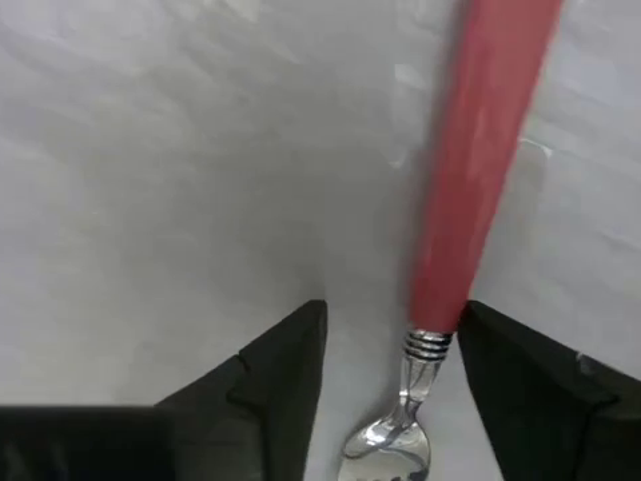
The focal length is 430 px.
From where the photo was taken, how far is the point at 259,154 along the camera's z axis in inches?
3.51

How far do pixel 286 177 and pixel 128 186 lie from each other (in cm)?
3.2

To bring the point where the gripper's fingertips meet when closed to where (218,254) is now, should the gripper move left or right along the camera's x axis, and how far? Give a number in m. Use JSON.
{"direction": "left", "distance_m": 0.040}

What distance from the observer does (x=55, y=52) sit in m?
0.082

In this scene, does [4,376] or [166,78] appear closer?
[166,78]

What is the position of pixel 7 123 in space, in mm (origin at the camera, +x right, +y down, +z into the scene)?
(-60, -22, 86)

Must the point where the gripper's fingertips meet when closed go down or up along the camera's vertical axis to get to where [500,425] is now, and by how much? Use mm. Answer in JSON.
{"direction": "down", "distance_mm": 18}

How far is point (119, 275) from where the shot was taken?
0.098 metres

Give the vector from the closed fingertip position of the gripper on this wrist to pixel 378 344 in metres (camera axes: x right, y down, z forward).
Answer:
(-0.003, 0.007, -0.002)

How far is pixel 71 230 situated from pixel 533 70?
0.322 ft

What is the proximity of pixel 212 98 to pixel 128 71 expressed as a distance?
1.6 centimetres

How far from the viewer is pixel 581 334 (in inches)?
4.24

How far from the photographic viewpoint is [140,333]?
10.4 cm

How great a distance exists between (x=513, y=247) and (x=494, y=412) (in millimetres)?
37

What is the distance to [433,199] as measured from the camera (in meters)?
0.090

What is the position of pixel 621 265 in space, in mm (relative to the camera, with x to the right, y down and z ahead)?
(74, 6, 101)

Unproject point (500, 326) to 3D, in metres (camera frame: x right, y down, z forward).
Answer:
(0.037, 0.018, 0.086)

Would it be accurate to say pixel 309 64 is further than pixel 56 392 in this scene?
No

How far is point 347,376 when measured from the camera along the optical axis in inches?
4.32

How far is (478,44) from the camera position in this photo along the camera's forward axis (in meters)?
0.076

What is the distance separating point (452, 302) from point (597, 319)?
0.145 feet

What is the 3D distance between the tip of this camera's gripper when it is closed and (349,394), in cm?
2.4

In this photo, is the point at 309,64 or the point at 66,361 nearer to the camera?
the point at 309,64

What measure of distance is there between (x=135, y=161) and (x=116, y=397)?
0.061 metres

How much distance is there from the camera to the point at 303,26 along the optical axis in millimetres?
81
